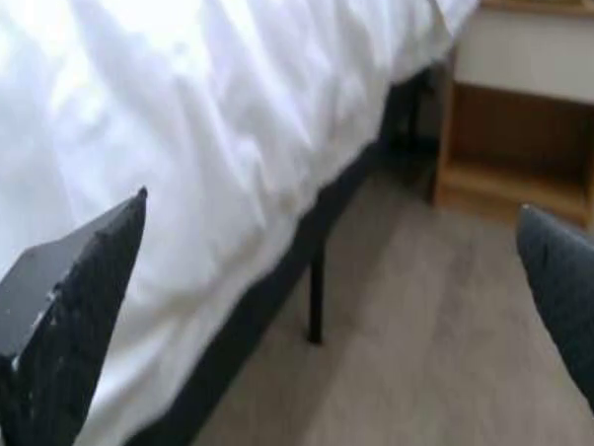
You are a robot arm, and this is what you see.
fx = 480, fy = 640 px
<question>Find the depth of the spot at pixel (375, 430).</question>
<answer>Maybe 752 millimetres.</answer>
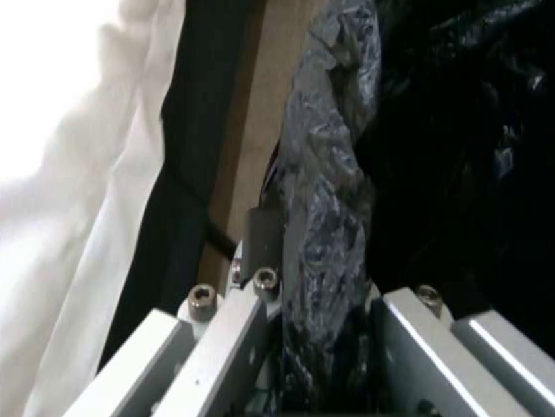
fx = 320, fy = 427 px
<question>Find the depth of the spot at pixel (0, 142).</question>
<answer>Maybe 164 millimetres.</answer>
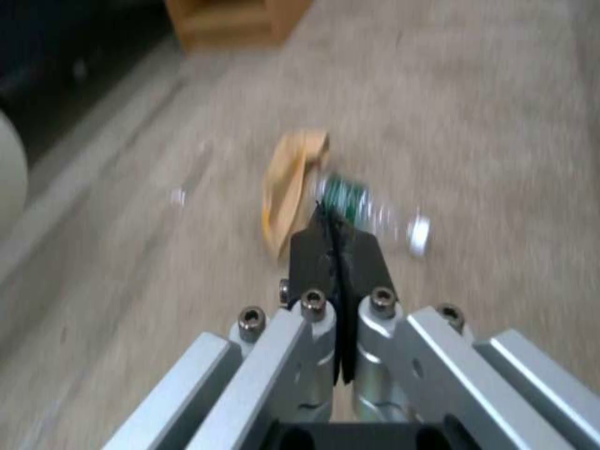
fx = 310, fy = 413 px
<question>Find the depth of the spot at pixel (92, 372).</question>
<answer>Maybe 448 millimetres.</answer>
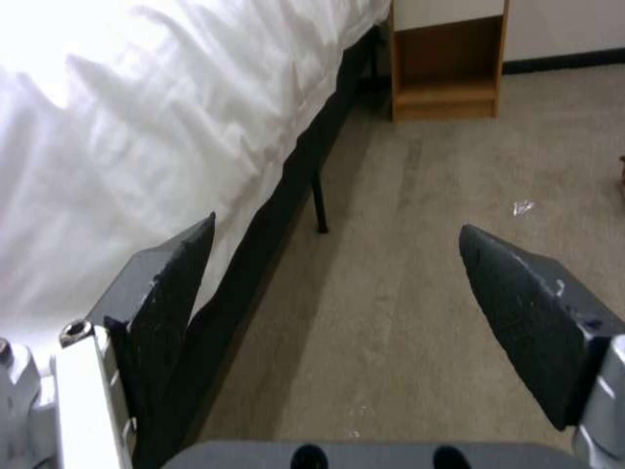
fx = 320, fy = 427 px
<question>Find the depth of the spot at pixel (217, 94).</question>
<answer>Maybe 347 millimetres.</answer>
